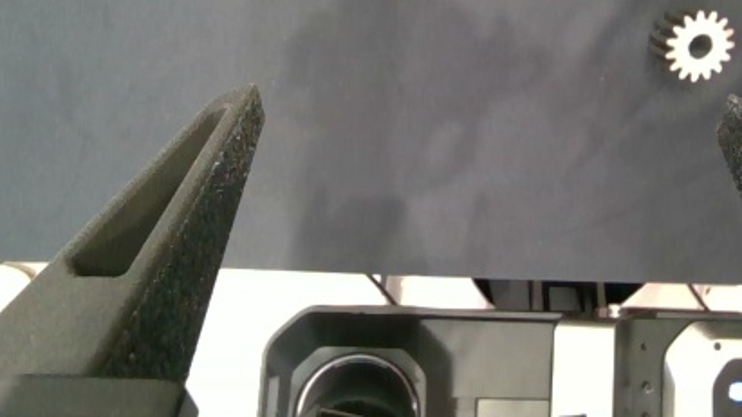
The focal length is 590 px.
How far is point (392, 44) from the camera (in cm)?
35.2
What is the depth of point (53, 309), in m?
0.070
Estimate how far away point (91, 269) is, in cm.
7.9
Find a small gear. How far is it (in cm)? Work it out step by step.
Pixel: (692, 44)
Edge pixels: (688, 14), (696, 81)
Apparent span = sqrt((696 - 688)**2 + (81 - 14)**2) = 67 px
Real span ~ 4.0 cm
Distance = focal length * real span / apparent span = 590 * 4.0 / 67 = 35.2 cm
